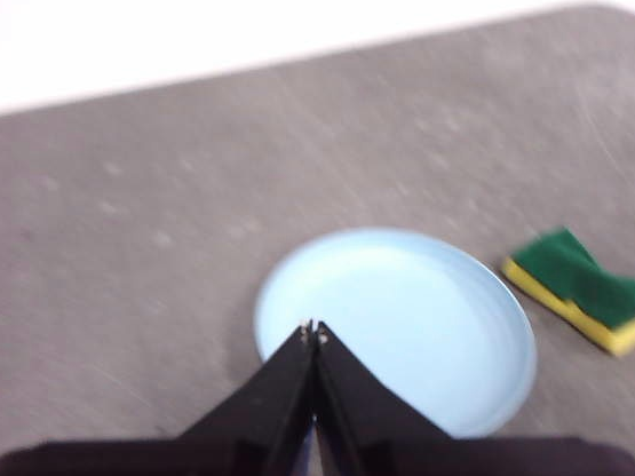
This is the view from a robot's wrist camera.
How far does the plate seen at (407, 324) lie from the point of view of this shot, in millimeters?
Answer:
Approximately 418 millimeters
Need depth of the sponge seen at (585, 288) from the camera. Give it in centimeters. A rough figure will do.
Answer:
Approximately 41 centimeters
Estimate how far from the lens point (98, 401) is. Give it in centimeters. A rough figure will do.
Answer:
Approximately 37 centimeters
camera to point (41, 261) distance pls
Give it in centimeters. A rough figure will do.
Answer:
Approximately 48 centimeters
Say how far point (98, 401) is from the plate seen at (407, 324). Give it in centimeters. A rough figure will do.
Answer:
Approximately 24 centimeters
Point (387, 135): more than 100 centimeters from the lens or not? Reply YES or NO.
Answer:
NO
